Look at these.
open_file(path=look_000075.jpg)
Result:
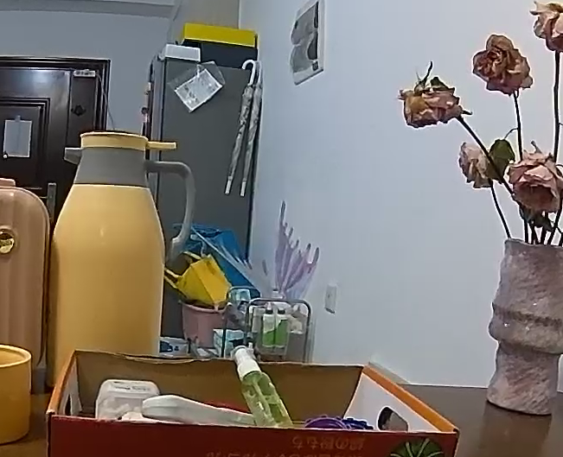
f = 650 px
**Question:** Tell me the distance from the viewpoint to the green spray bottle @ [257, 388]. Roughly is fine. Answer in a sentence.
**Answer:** The green spray bottle @ [257, 388] lies at roughly 63 cm from the camera.

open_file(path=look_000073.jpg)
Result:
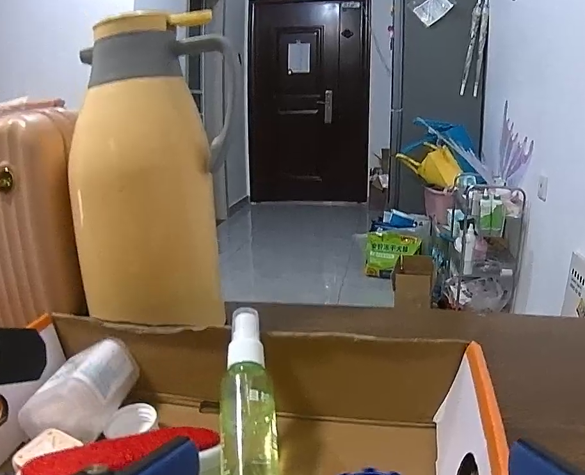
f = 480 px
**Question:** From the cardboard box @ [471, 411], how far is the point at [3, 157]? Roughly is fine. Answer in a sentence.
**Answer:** The cardboard box @ [471, 411] and the point at [3, 157] sit about 44 cm from each other.

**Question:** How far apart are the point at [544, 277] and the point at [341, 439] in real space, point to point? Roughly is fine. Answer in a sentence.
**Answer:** Measured in 3D, the distance from the point at [544, 277] to the point at [341, 439] is 150 cm.

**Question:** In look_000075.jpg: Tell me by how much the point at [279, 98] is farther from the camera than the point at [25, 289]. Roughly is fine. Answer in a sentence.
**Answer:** The distance from the camera to the point at [279, 98] exceeds that to the point at [25, 289] by 240 cm.

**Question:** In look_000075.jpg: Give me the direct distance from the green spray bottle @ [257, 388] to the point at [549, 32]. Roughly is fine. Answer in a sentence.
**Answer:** Between the green spray bottle @ [257, 388] and the point at [549, 32], the distance is 58 cm.

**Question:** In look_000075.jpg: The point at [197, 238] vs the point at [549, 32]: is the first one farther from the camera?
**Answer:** Yes

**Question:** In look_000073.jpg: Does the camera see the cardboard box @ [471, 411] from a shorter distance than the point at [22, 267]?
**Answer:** Yes

